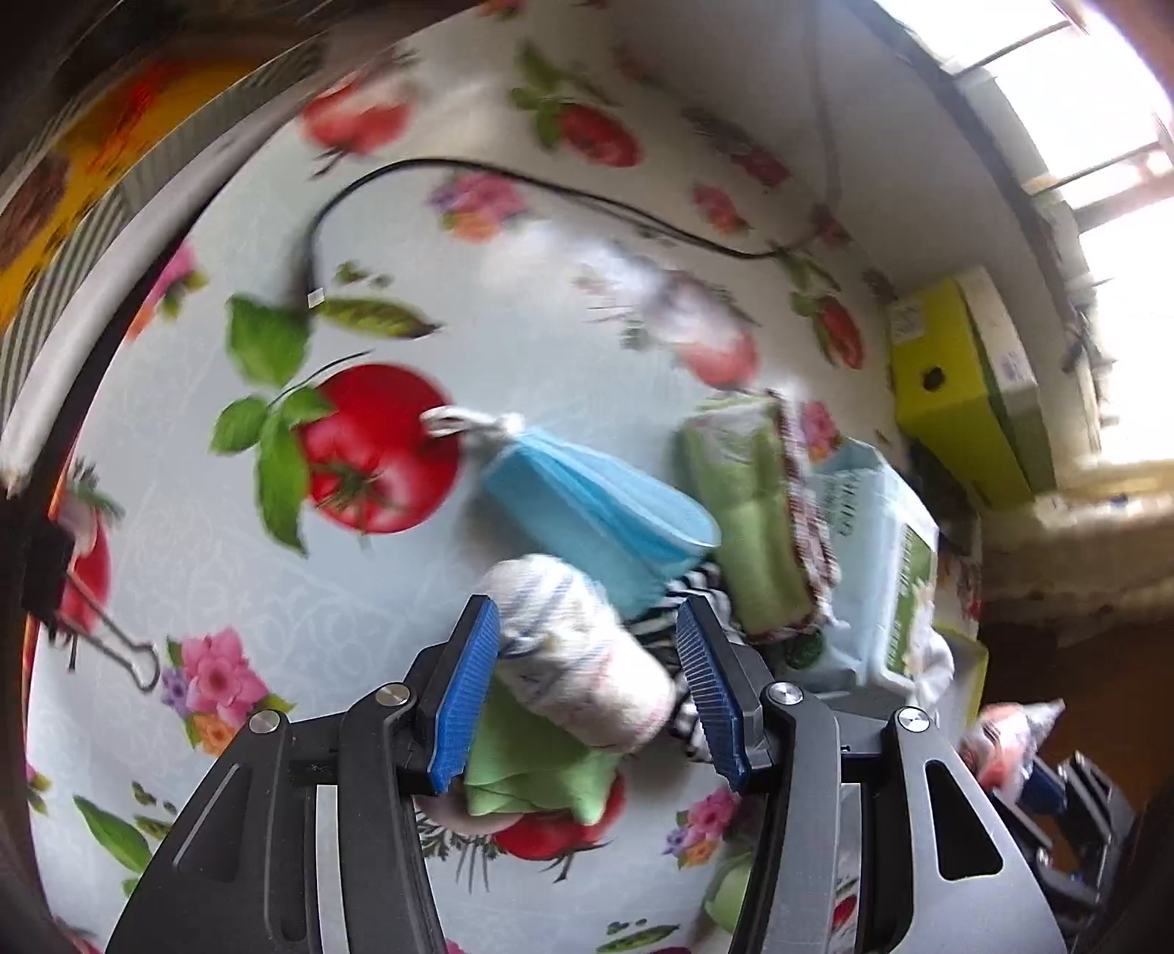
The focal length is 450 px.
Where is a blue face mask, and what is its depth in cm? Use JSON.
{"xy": [593, 511], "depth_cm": 16.3}
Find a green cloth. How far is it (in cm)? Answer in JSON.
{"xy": [523, 763], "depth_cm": 15.1}
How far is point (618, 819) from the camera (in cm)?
17.5
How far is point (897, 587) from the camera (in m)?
0.186
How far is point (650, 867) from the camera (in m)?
0.176
